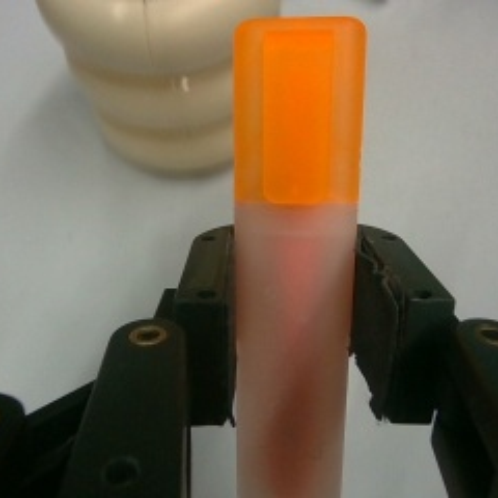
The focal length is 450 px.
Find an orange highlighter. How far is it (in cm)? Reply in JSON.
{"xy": [297, 63], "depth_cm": 7.3}
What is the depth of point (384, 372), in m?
0.08
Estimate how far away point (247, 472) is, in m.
0.10
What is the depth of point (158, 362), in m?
0.06
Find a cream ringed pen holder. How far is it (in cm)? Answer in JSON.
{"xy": [148, 46], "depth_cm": 16.5}
